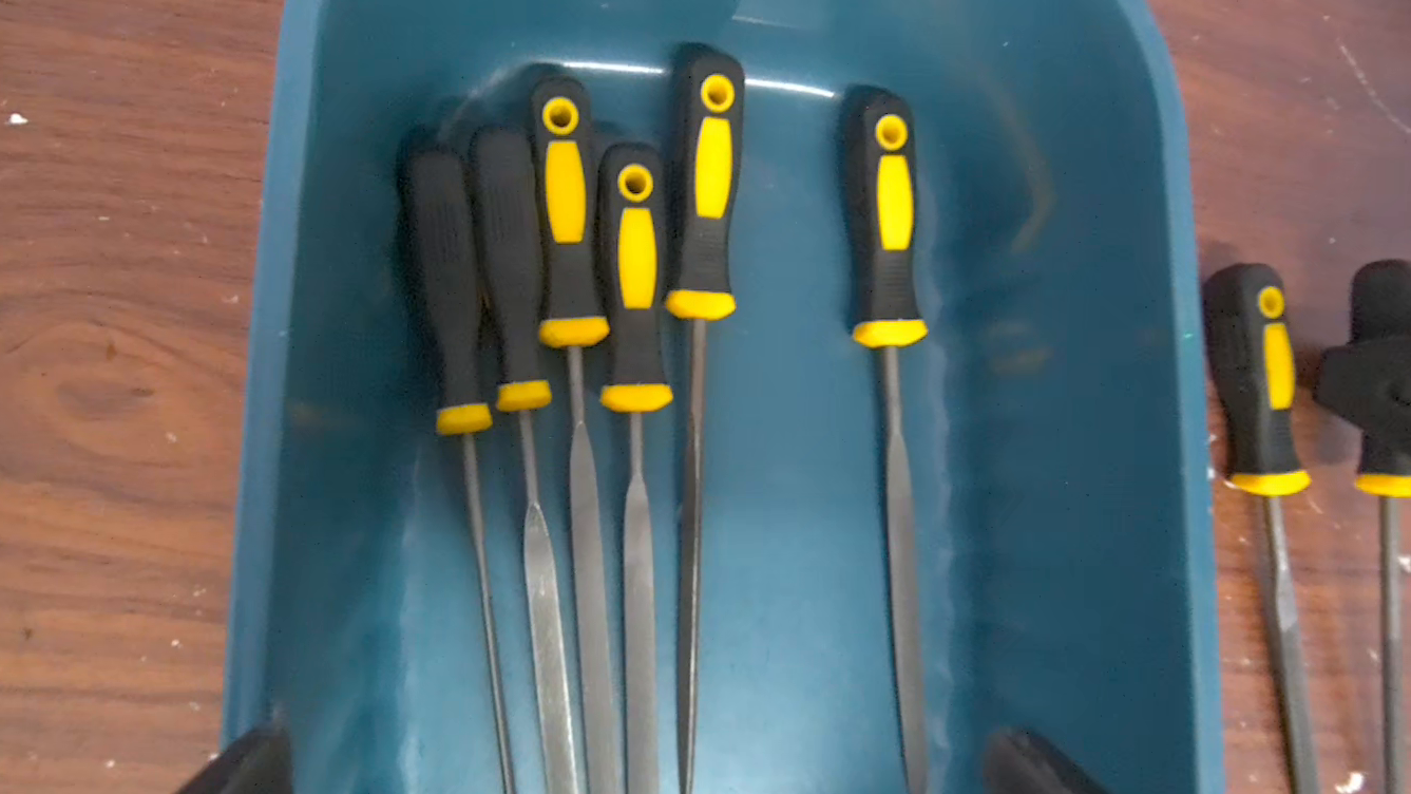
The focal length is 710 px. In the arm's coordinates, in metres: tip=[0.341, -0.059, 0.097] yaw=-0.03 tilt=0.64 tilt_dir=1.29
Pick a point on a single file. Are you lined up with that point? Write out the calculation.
Single file: pixel (889, 225)
Spot straight below the gripper: (568, 617)
Gap right in the image ~ 0.080 m
Gap up in the image ~ 0.090 m
Image right, in the arm's axes = (cos(yaw), sin(yaw)) = (cos(-0.03), sin(-0.03)) = (1.000, -0.030)
Image up, in the arm's axes = (-sin(yaw), cos(yaw)) = (0.030, 1.000)
Move = gap right * image right + gap up * image up = 0.080 * (1.000, -0.030) + 0.090 * (0.030, 1.000) = (0.083, 0.088) m
Goal = tip + move = (0.341, -0.059) + (0.083, 0.088) = (0.424, 0.029) m
Distance to move = sqrt(0.083**2 + 0.088**2) = 0.121 m
Lined up (within 0.02 m)? 0.121 >= 0.02, so no
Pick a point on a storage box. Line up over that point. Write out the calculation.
Storage box: pixel (1072, 313)
Spot straight below the gripper: (568, 617)
Gap right in the image ~ 0.108 m
Gap up in the image ~ 0.065 m
Image right, in the arm's axes = (cos(yaw), sin(yaw)) = (cos(-0.03), sin(-0.03)) = (1.000, -0.030)
Image up, in the arm's axes = (-sin(yaw), cos(yaw)) = (0.030, 1.000)
Move = gap right * image right + gap up * image up = 0.108 * (1.000, -0.030) + 0.065 * (0.030, 1.000) = (0.110, 0.062) m
Goal = tip + move = (0.341, -0.059) + (0.110, 0.062) = (0.451, 0.003) m
Distance to move = sqrt(0.110**2 + 0.062**2) = 0.126 m
Lined up before moving (within 0.02 m)? 0.126 >= 0.02, so no
